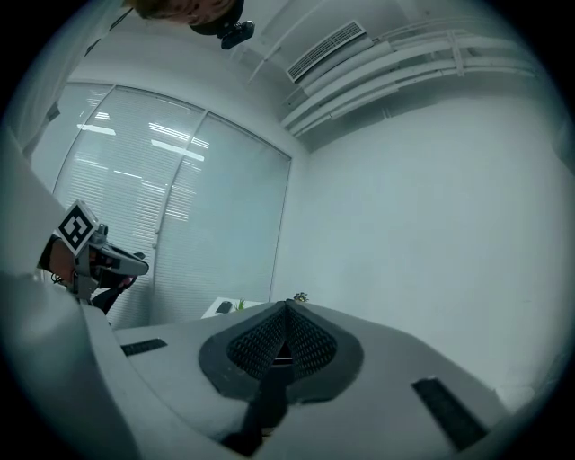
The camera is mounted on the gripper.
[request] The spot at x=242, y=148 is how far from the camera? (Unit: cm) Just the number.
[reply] 122.4
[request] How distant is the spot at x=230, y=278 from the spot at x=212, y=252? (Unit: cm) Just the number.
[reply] 28.5
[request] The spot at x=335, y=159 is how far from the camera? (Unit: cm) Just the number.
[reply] 144.8
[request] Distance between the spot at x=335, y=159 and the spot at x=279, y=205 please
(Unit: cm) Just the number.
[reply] 87.5
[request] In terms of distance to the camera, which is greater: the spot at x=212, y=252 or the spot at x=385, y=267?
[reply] spot at x=212, y=252
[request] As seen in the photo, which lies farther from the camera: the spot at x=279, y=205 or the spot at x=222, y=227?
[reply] spot at x=279, y=205
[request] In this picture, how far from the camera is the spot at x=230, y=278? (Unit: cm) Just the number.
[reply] 116.3
